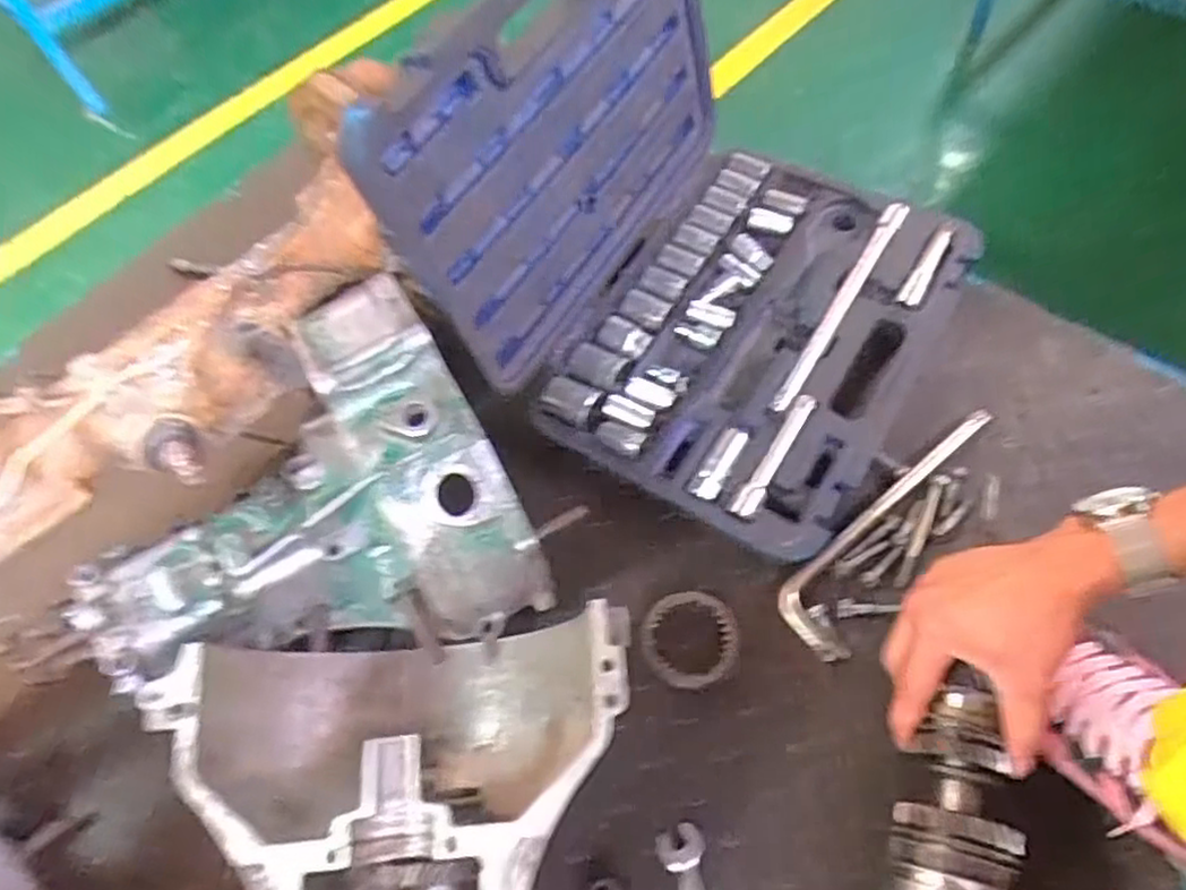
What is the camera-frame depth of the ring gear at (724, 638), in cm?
58.2
